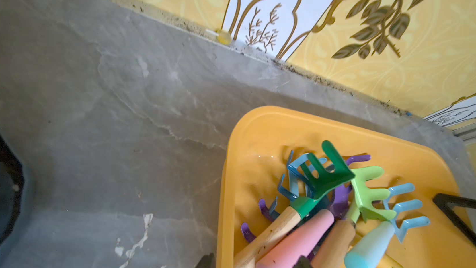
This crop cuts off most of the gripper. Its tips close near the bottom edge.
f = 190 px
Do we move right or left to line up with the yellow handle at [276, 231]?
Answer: right
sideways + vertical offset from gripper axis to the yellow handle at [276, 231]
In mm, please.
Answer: 21 right, then 33 down
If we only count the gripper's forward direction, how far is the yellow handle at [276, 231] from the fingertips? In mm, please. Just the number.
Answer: 52
